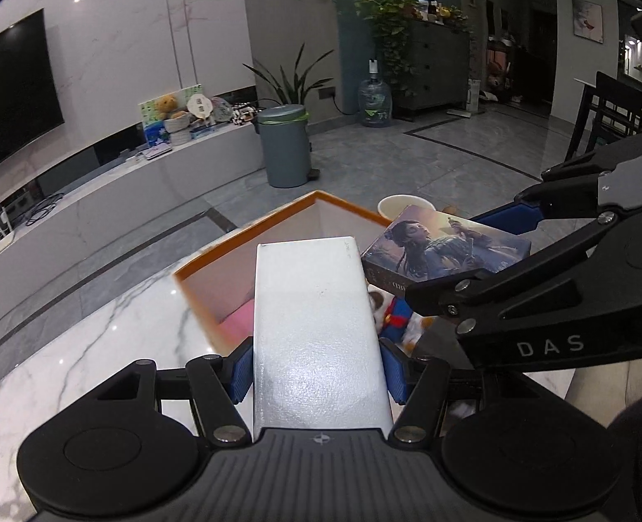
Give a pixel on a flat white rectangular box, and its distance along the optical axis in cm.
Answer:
(314, 333), 12.7 cm

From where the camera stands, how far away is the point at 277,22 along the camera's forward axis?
4.704ft

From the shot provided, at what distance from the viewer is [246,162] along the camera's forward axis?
1593mm

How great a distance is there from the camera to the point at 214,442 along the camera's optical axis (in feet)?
0.182

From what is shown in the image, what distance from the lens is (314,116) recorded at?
2001 mm

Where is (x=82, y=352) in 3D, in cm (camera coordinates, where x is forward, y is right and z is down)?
(32.2, -33.5, 12.5)

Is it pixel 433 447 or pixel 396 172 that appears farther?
pixel 396 172

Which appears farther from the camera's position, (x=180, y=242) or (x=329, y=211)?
(x=180, y=242)

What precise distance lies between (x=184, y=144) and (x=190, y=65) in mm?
496

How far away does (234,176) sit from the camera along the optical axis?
1.592 metres

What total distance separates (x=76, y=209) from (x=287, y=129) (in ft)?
3.393

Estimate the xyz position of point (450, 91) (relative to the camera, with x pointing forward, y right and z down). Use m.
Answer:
(2.310, 1.169, -1.546)

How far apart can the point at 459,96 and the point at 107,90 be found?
9.240ft

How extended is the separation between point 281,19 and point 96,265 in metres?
1.709

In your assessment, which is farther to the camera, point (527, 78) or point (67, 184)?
point (527, 78)

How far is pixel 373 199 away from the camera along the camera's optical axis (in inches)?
53.17

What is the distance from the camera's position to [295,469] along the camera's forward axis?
48 millimetres

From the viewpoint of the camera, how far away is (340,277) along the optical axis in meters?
0.146
